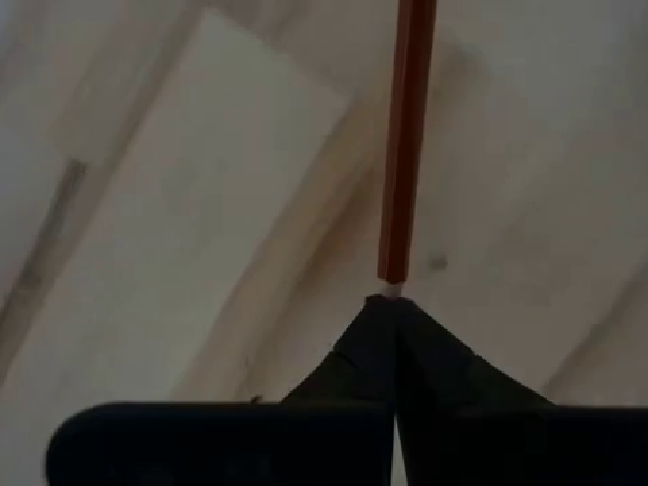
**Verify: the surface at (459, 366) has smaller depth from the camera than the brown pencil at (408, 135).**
yes

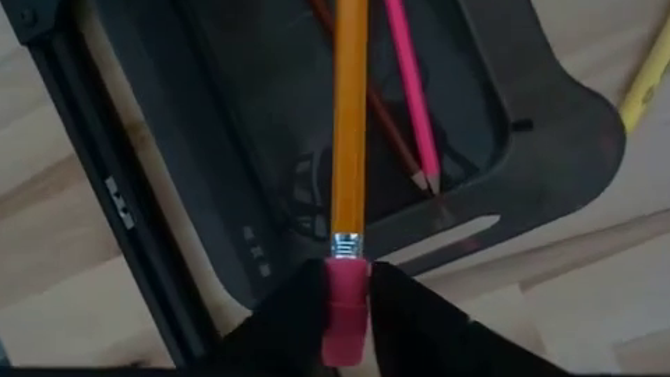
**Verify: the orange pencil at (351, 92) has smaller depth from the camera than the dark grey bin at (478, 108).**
yes

